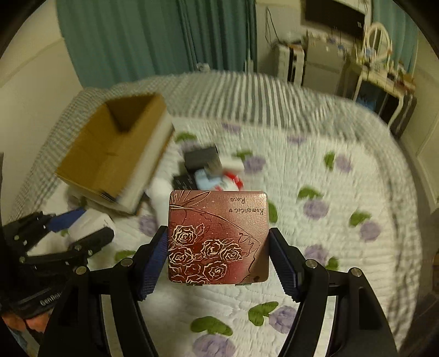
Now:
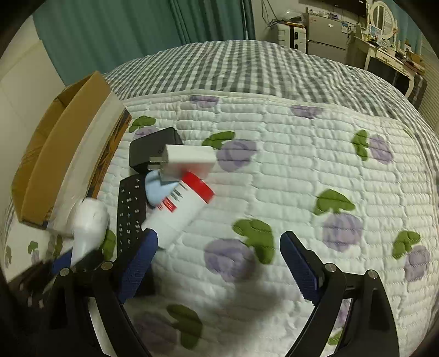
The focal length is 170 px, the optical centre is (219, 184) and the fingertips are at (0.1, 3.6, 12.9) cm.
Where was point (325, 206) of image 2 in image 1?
[304, 195]
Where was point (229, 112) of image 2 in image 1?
[248, 137]
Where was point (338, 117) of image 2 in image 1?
[316, 143]
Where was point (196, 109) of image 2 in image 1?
[226, 133]
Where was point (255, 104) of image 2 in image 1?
[265, 133]
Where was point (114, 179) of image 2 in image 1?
[165, 175]
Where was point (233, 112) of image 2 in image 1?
[251, 137]
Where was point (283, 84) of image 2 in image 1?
[283, 118]
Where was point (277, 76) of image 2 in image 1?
[279, 111]
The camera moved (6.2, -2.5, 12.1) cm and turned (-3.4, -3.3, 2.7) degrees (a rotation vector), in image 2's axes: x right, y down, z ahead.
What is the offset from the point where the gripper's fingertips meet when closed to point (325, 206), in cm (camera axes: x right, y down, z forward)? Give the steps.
In image 1: (304, 195)
Lens distortion: too large to triangulate
Depth by eye ≈ 14.3 cm
Right of the camera ≈ 10.5 cm
Down from the camera ≈ 2.2 cm
Offset = (right, down, depth) - fingertips = (10.5, 2.2, 14.3) - (0.1, 3.6, 12.9) = (10.4, -1.4, 1.4) cm
Is that point where the fingertips would close? no
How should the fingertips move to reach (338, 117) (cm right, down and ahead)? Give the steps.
In image 1: (316, 143)
Lens distortion: too large to triangulate
Depth by eye ≈ 16.8 cm
Right of the camera ≈ 15.5 cm
Down from the camera ≈ -8.7 cm
Offset = (right, down, depth) - fingertips = (15.5, -8.7, 16.8) - (0.1, 3.6, 12.9) = (15.4, -12.3, 3.9) cm
Is that point where the fingertips would close? no
